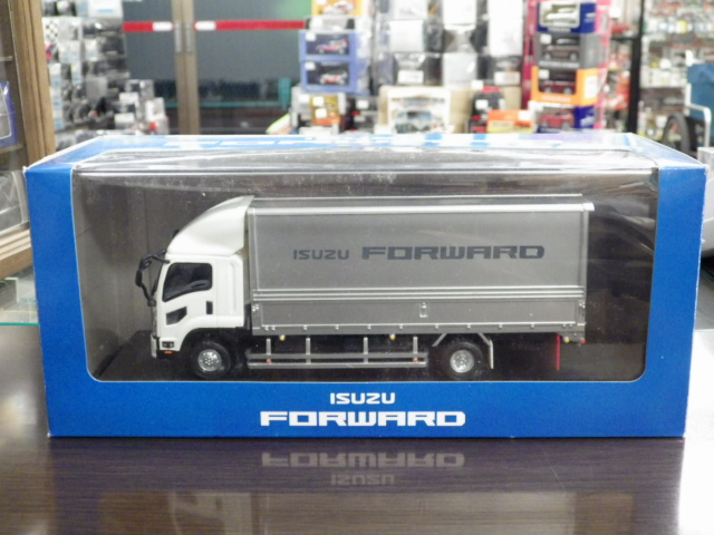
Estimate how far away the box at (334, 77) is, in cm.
272.6
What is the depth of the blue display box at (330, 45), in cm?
272.7
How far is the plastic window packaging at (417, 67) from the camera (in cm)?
278.5
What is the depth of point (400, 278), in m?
0.43
